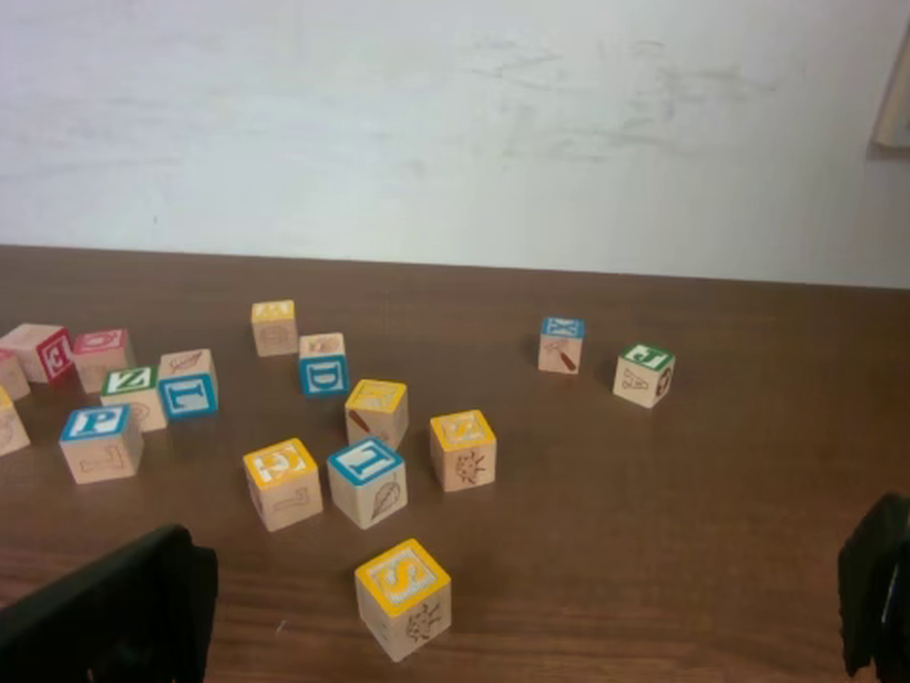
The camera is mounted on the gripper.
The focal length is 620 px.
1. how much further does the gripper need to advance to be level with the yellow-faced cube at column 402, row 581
~12 centimeters
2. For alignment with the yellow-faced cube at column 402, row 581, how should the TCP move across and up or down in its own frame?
4 centimeters to the left, 13 centimeters down
